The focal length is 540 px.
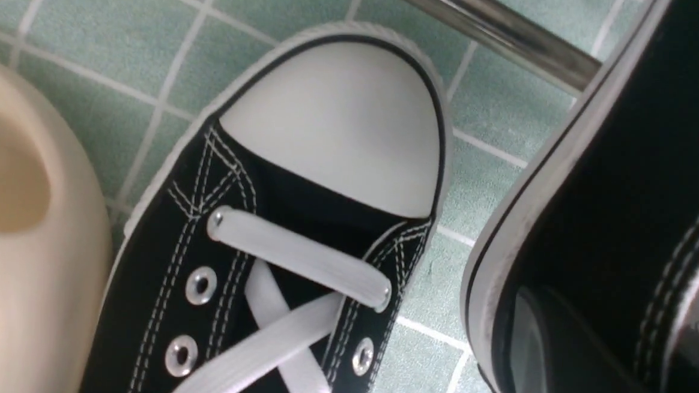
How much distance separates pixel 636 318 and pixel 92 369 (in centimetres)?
14.3

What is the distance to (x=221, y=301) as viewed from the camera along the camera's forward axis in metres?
0.147

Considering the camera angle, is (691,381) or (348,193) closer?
(691,381)

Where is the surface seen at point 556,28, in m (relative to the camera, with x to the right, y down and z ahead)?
(0.086, -0.070, 0.228)

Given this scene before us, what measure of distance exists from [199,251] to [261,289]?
0.020 metres

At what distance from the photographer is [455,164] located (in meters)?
0.223

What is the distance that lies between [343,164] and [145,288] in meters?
0.066

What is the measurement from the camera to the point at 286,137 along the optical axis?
15.3 centimetres

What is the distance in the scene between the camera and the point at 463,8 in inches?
8.42

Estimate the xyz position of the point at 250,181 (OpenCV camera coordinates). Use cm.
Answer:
(-2.8, -0.4, 15.3)

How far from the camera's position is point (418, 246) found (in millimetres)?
172

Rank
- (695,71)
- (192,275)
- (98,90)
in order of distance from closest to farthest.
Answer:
1. (695,71)
2. (192,275)
3. (98,90)

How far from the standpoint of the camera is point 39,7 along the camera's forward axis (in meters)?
0.193

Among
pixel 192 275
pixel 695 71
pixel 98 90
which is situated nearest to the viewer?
pixel 695 71

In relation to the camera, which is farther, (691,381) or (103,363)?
(103,363)

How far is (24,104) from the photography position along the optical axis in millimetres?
173

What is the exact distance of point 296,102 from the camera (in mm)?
152

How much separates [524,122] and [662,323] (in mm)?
155

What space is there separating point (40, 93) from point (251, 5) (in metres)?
0.080

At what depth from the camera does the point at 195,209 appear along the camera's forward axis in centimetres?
15.3

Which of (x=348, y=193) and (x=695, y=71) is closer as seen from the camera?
(x=695, y=71)

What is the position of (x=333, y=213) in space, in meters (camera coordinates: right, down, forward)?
(-0.005, 0.005, 0.156)

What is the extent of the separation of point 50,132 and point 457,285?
16.0cm
